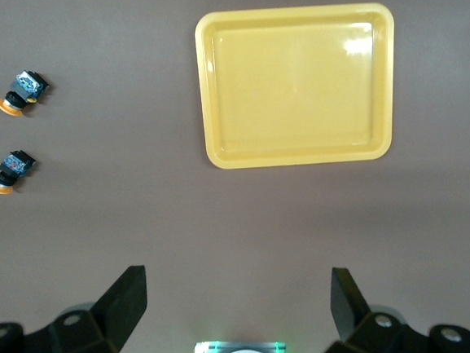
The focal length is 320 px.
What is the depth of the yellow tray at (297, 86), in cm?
55.2
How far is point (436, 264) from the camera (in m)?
0.647
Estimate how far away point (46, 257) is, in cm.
62.7
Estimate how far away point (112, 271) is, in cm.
63.6
